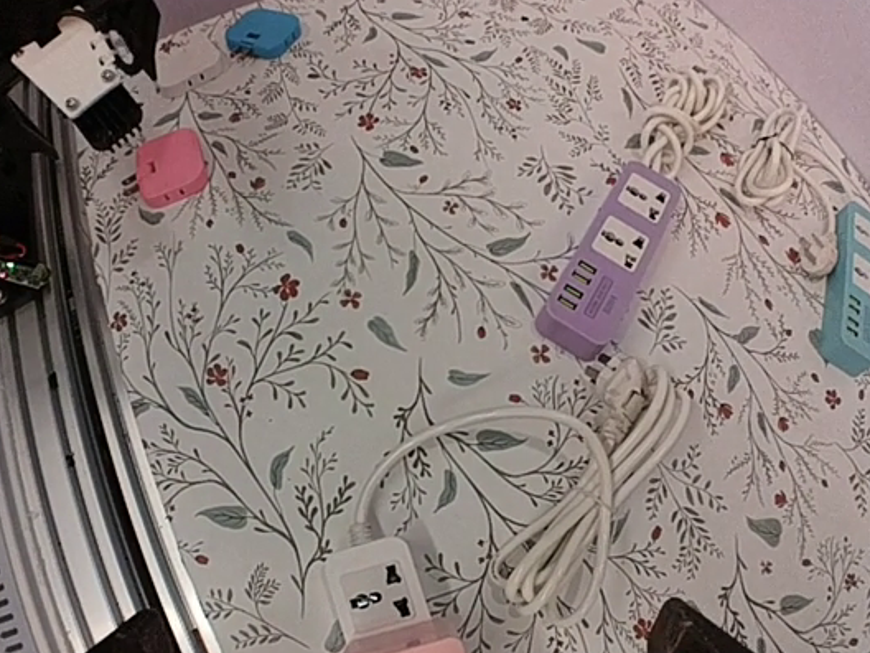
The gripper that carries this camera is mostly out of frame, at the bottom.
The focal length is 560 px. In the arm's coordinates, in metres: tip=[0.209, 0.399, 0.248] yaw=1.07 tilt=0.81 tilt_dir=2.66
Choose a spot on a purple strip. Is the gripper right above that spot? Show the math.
Purple strip: pixel (608, 259)
Going straight down, the gripper lands at: (415, 593)
Error right in the picture ≈ 0.134 m
Error up in the picture ≈ 0.202 m
Picture right, in the arm's axes = (cos(yaw), sin(yaw)) = (cos(1.07), sin(1.07)) = (0.480, 0.877)
Picture up, in the arm's axes = (-sin(yaw), cos(yaw)) = (-0.877, 0.480)
Move = error right · picture right + error up · picture up = 0.134 · (0.480, 0.877) + 0.202 · (-0.877, 0.480) = (-0.113, 0.214) m
Goal = tip + move = (0.209, 0.399) + (-0.113, 0.214) = (0.096, 0.613) m
Length of the move = √((-0.113)² + 0.214²) = 0.242 m
Lined up (within 0.02 m)? 0.242 ≥ 0.02, so no
